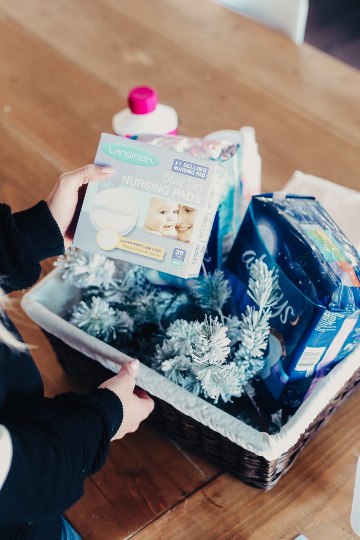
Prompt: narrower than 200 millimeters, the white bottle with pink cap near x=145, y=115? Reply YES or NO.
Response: YES

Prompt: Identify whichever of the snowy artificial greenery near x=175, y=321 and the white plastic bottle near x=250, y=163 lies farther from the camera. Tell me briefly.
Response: The white plastic bottle, it's more distant.

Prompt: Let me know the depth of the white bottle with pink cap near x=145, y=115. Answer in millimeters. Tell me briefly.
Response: I'd say 984 millimeters.

